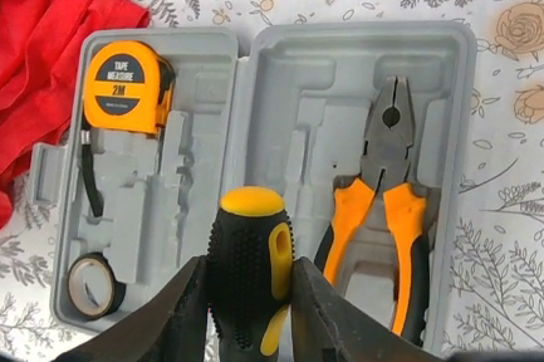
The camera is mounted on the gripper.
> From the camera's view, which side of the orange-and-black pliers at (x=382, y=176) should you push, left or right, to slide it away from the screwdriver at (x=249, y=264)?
left
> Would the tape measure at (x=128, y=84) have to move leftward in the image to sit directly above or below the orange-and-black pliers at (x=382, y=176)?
no
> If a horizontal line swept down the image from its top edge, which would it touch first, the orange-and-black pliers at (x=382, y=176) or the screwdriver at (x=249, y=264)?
the orange-and-black pliers
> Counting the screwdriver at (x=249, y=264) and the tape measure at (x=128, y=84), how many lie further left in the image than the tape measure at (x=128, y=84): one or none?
none
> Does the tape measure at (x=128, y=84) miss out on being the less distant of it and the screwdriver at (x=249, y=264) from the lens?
yes
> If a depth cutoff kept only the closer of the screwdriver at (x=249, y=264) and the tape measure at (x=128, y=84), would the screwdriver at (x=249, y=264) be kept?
yes
